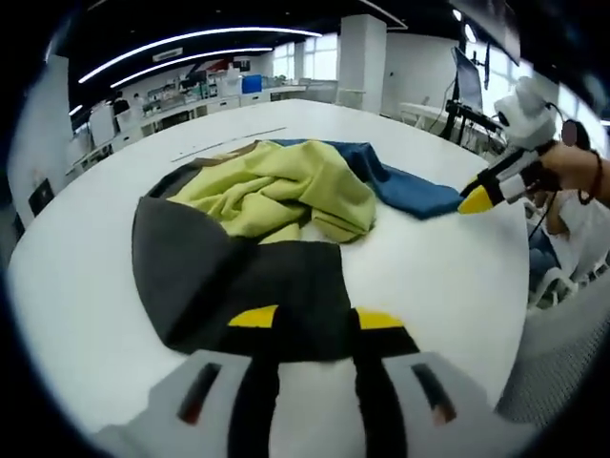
Estimate the true distance between pixel [426, 283] and pixel [408, 150]. (in mm)
Approximately 344 mm

How far from pixel [397, 200] is pixel [217, 144], in mm?
Approximately 393 mm

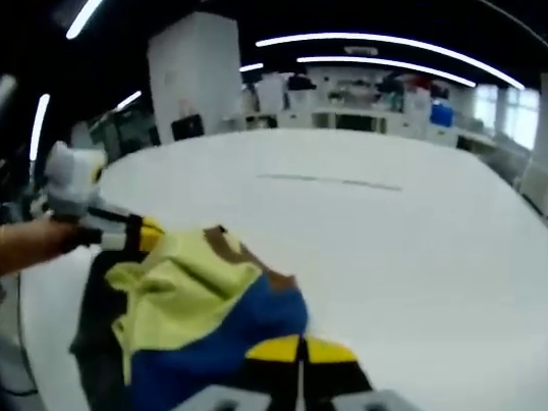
Estimate the true distance between pixel [241, 127] and pixel [462, 317]. (in mm)
Approximately 3395 mm

How far from pixel [127, 135] is pixel [317, 74], in mm?
Approximately 5461 mm

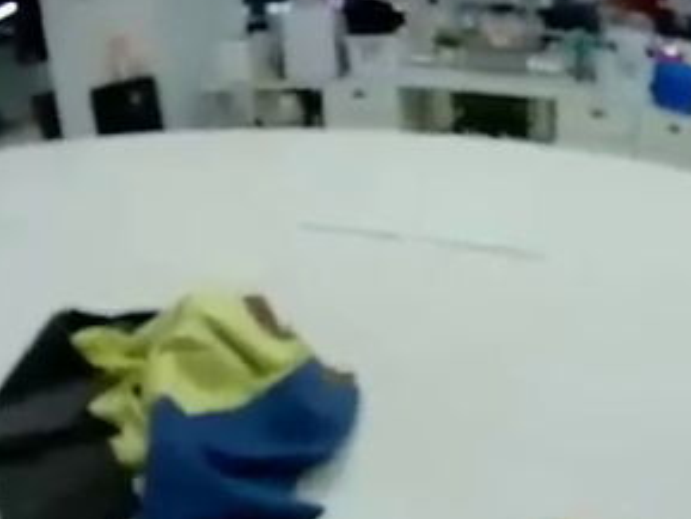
Estimate the true distance between pixel [204, 455] and pixel [39, 223]. (in mm)
Approximately 676 mm

How far from pixel [276, 254] is pixel [264, 328], in mm?
Approximately 235 mm

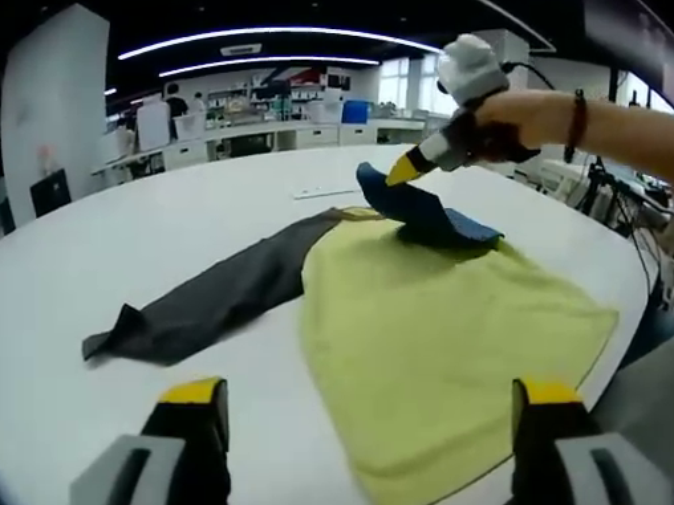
Estimate the true distance between pixel [210, 82] and pixel [413, 49]. (in mm)
Approximately 4898 mm

How far from pixel [254, 98] is pixel [299, 32], in mm?
Approximately 1785 mm

